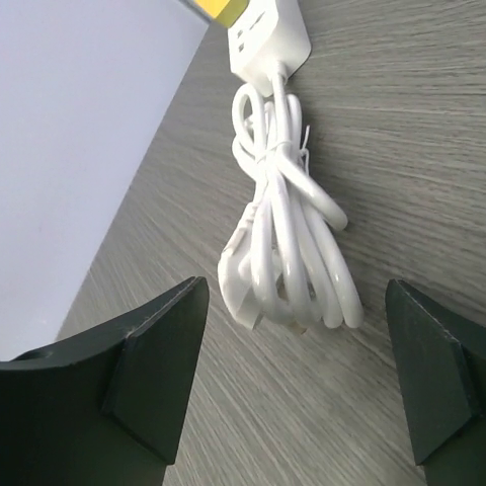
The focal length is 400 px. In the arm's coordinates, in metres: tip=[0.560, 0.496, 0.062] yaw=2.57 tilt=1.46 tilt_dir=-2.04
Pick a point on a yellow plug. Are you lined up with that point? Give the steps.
Yellow plug: at (225, 15)
Where the gripper would land, going straight down: (294, 290)
Offset right in the image ≈ -0.055 m
Offset up in the image ≈ 0.232 m
Image right, in the arm's axes = (cos(yaw), sin(yaw)) = (cos(2.57), sin(2.57)) = (-0.841, 0.541)
Image up, in the arm's axes = (-sin(yaw), cos(yaw)) = (-0.541, -0.841)
Move = offset right · image right + offset up · image up = -0.055 · (-0.841, 0.541) + 0.232 · (-0.541, -0.841) = (-0.079, -0.225) m
Goal = tip + move = (0.560, 0.496) + (-0.079, -0.225) = (0.481, 0.271) m
Length of the move = √((-0.079)² + (-0.225)²) = 0.238 m
Lined up (within 0.02 m)? 0.238 ≥ 0.02, so no
